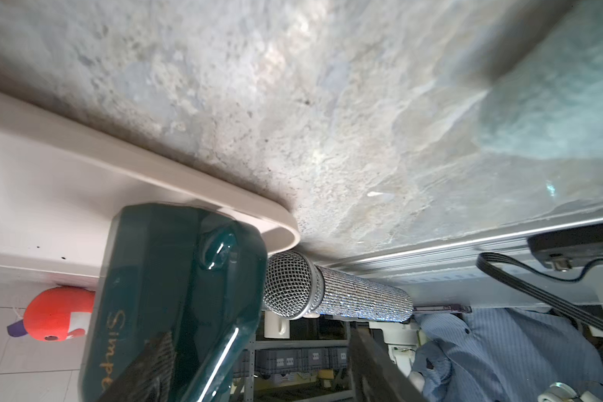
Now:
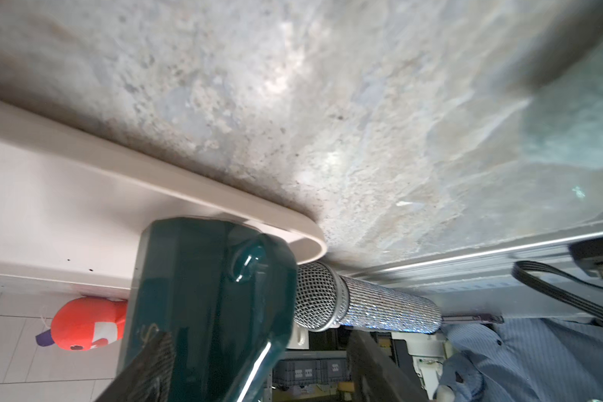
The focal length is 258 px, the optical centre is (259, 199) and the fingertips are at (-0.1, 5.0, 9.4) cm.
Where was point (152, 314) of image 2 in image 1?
[120, 302]
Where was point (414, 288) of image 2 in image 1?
[388, 279]
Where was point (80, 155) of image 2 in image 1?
[32, 131]
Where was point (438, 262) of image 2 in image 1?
[410, 253]
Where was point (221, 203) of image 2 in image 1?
[193, 190]
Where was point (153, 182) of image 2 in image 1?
[120, 165]
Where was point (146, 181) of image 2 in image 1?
[112, 163]
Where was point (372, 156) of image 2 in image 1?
[341, 143]
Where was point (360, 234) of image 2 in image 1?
[334, 224]
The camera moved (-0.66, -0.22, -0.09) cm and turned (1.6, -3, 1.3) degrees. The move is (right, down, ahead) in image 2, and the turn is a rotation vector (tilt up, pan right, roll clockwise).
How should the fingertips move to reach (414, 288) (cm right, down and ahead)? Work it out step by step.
Match in image 1: (388, 279)
Lens distortion: small
With the camera's turn undone = (388, 279) rotated by (-1.6, 3, -1.3) degrees = (409, 286)
Shift in x = 409 − 414 = -5 px, too small to triangulate
Depth by eye ≈ 27.8 cm
Right of the camera ≈ 16.8 cm
Down from the camera ≈ 9.0 cm
From the fingertips = (right, down, depth) − fingertips = (16.8, 9.0, 27.8) − (-0.1, 5.0, 9.4) = (16.9, 4.0, 18.4) cm
Between the fingers? no
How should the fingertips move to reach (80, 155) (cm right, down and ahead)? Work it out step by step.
Match in image 1: (32, 131)
Lens distortion: small
With the camera's turn undone = (32, 131) rotated by (-1.6, 3, -1.3) degrees = (55, 146)
Shift in x = 55 − 80 = -25 px
Pixels from centre = 55 − 259 = -204 px
Depth = (focal length × move right − pixels from centre × move ahead) / shift = (258 × (-0.66) − (-204) × (-0.09)) / (-25) = (-170.28 − 18.36) / (-25) = -188.64 / (-25) = 7.5 cm
Right of the camera = (x − centre x) × depth / focal length = (80 − 259) × 7.5 / 258 = -5.2 cm
Down from the camera = (y − centre y) × depth / focal length = (155 − 199) × 7.5 / 258 = -1.3 cm
From the fingertips = (right, down, depth) − fingertips = (-5.2, -1.3, 7.5) − (-0.1, 5.0, 9.4) = (-5.1, -6.3, -1.9) cm
Between the fingers? no
